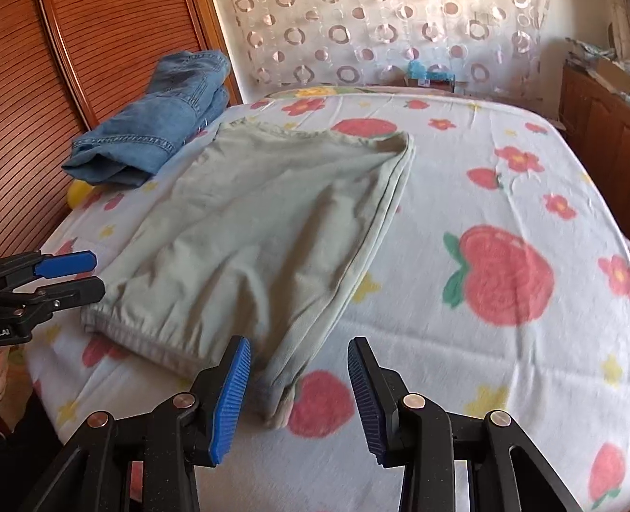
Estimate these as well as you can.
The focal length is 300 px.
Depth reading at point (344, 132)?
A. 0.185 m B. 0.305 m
B
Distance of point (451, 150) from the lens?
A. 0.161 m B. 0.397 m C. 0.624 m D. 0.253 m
D
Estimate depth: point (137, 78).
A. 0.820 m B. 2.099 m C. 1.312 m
A
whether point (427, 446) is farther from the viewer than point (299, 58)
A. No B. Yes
A
